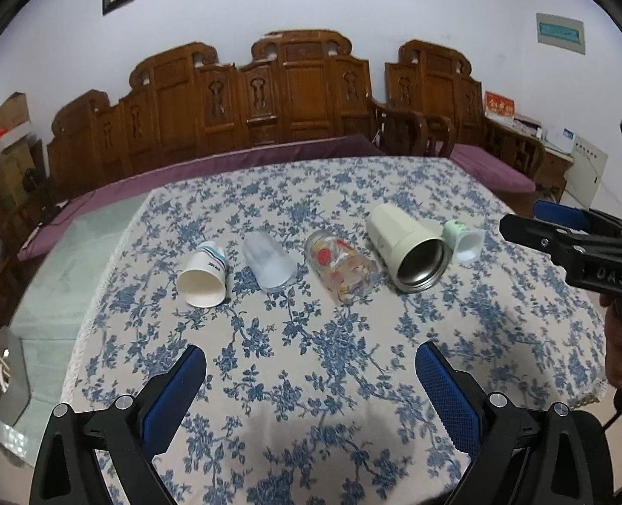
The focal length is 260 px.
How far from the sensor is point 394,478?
0.565ft

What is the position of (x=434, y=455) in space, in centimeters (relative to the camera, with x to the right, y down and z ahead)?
(12.8, 20.4, 18.5)

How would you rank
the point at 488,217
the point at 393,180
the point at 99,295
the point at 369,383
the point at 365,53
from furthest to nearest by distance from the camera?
the point at 365,53 > the point at 393,180 > the point at 488,217 > the point at 99,295 > the point at 369,383

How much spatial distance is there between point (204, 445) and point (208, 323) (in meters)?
0.165

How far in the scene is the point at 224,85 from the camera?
3.677 ft

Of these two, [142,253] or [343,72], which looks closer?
[142,253]

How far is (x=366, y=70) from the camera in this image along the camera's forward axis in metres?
1.161

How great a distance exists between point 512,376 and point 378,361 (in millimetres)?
191

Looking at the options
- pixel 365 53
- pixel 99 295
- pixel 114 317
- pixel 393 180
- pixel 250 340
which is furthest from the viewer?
pixel 365 53

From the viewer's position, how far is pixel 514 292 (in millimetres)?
342

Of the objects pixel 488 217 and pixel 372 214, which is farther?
pixel 488 217

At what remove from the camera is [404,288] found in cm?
34.9

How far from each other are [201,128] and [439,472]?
5.066 feet

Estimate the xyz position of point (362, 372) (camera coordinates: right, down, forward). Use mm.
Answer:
(59, 135, 271)

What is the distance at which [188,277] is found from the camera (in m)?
0.323

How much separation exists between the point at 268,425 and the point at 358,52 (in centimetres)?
161.1

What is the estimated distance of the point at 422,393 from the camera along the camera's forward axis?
0.796 ft

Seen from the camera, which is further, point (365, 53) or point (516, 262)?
point (365, 53)

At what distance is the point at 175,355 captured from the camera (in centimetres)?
29.0

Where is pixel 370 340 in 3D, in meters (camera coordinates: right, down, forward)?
(0.074, 0.107, 0.303)

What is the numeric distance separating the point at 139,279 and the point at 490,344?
0.573m

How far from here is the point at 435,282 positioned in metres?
0.370

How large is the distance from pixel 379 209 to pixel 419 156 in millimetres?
614
